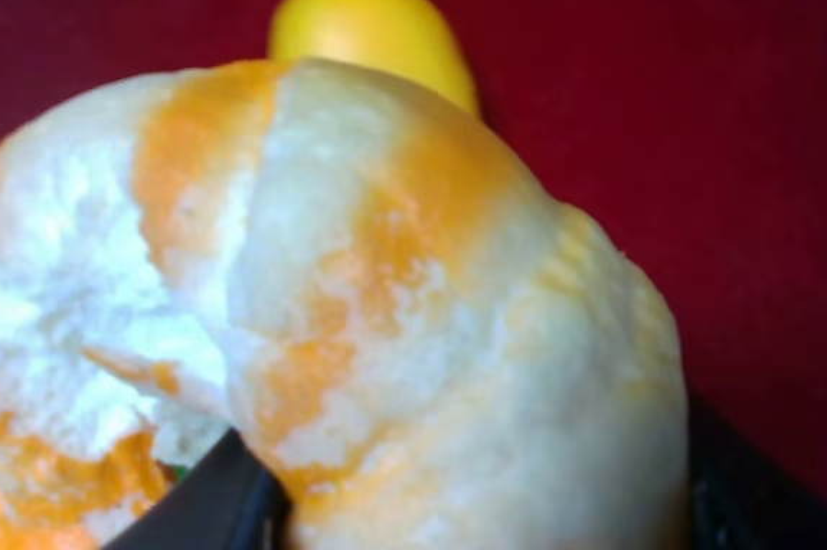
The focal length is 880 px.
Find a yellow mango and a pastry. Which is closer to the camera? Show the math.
Yellow mango: at (369, 23), depth ≈ 23.4 cm
Pastry: at (353, 320), depth ≈ 8.0 cm
Depths: 8.0 < 23.4
Answer: pastry
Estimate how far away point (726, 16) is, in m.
0.282
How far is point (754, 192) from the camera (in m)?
0.295
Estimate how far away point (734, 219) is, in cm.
29.6
